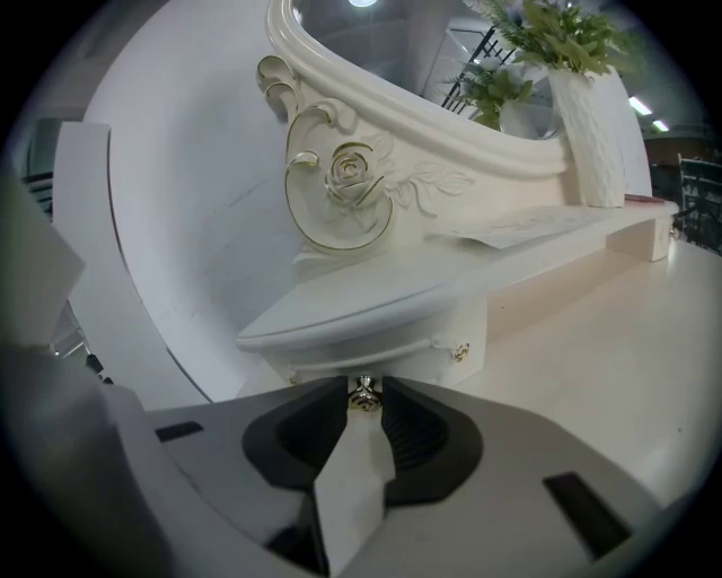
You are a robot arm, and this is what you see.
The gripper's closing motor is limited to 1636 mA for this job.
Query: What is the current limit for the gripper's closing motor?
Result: The current limit is 1636 mA.
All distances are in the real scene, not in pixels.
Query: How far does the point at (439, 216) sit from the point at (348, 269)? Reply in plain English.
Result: Best guess: 122 mm.
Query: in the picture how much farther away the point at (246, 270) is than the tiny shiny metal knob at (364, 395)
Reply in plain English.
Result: The point at (246, 270) sits 156 mm further back.
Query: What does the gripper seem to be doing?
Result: Pulling or pushing a small drawer
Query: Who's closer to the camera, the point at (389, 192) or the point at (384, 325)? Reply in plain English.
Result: The point at (384, 325) is closer to the camera.
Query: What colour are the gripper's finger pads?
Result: The finger pads are black.
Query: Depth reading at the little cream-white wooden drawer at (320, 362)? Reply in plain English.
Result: 113 mm, roughly.
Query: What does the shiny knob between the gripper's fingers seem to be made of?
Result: Metal
